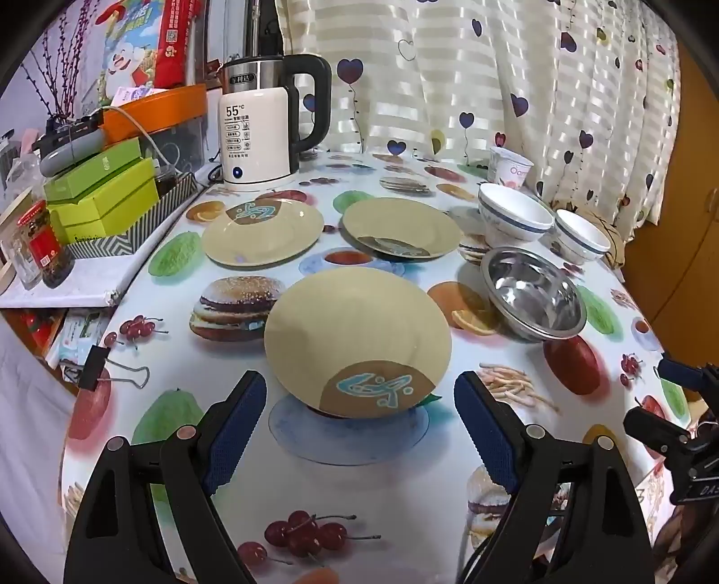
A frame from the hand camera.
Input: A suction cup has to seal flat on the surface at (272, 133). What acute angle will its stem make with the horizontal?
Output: 2°
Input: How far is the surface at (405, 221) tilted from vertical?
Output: 85°
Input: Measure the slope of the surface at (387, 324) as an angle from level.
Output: 2°
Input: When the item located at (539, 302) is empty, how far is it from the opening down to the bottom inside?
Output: 1.3 inches
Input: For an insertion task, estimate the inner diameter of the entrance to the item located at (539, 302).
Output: 4.5 inches
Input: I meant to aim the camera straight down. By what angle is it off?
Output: 46°
